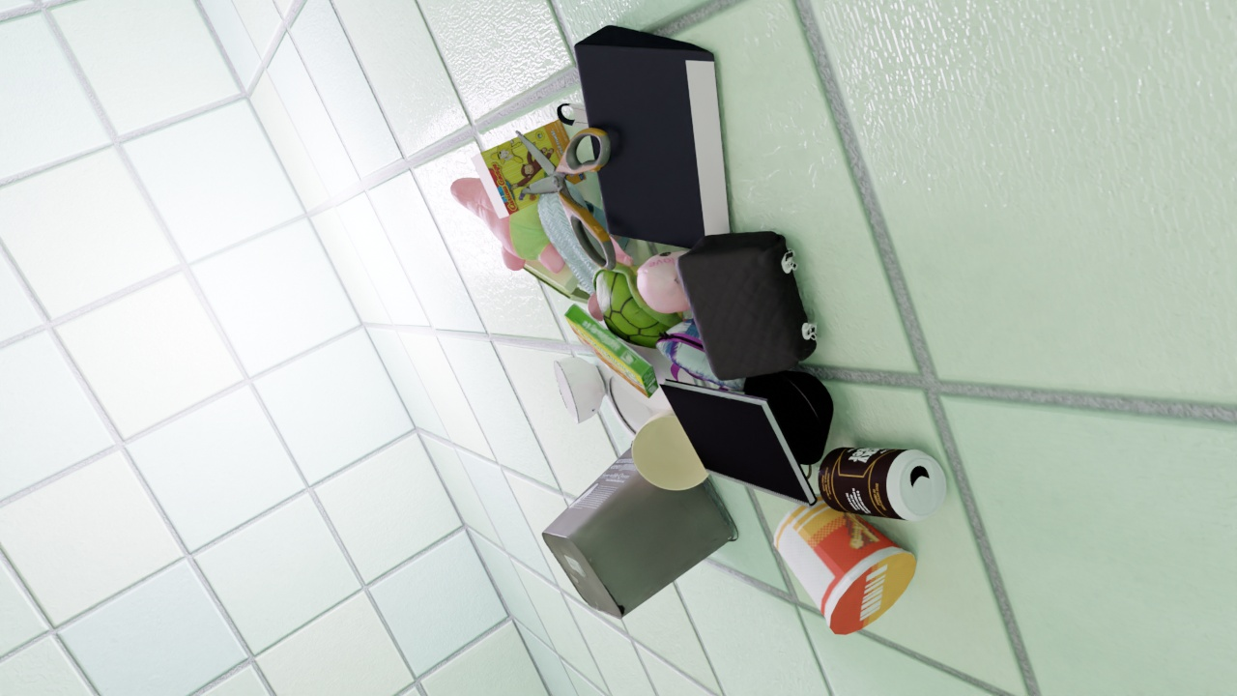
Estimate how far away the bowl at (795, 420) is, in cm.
100.1
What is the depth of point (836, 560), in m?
0.97
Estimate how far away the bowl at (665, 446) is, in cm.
127.8
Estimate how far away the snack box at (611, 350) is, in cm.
119.4
